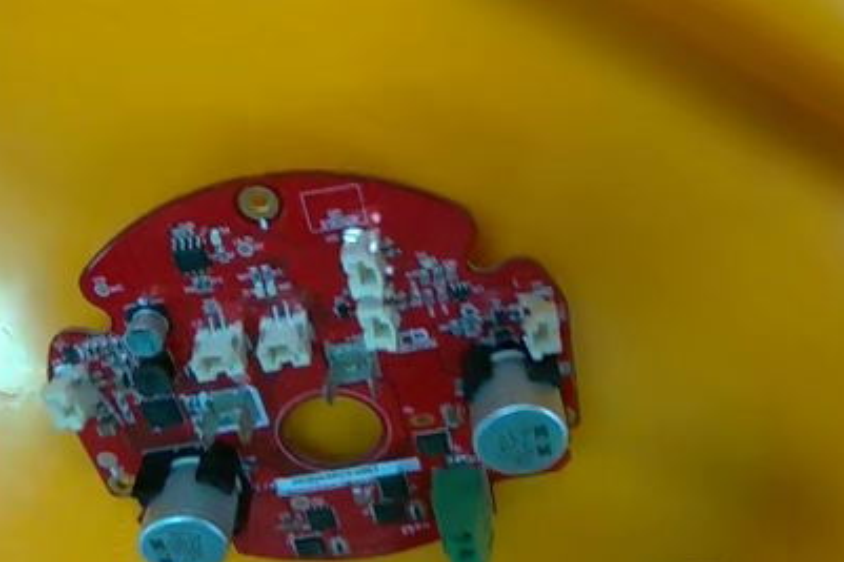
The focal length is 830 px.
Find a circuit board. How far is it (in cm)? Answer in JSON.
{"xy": [226, 314], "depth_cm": 14.1}
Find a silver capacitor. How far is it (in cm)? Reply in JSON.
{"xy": [514, 424], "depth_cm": 13.6}
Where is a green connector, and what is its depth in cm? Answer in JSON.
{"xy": [461, 502], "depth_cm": 15.7}
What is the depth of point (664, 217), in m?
0.15
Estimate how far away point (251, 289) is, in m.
0.14
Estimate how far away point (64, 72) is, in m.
0.14
